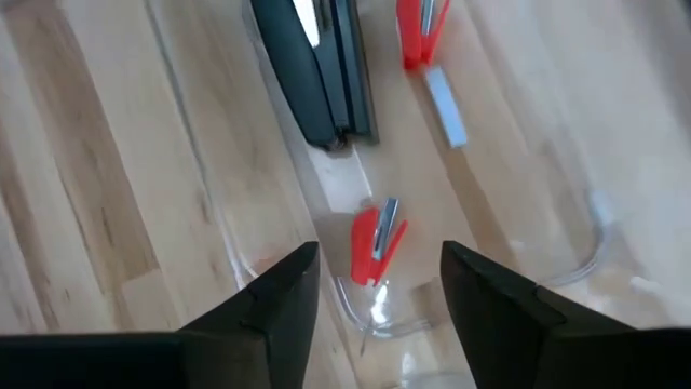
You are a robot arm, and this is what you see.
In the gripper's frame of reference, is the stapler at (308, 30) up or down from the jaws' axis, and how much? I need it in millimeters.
up: 71 millimeters
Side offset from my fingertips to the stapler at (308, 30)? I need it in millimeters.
left: 32 millimeters
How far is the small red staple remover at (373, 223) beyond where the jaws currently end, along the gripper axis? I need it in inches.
approx. 2.6 inches
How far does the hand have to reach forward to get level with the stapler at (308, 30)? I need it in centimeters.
approx. 8.8 centimeters
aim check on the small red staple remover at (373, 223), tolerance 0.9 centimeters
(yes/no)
no
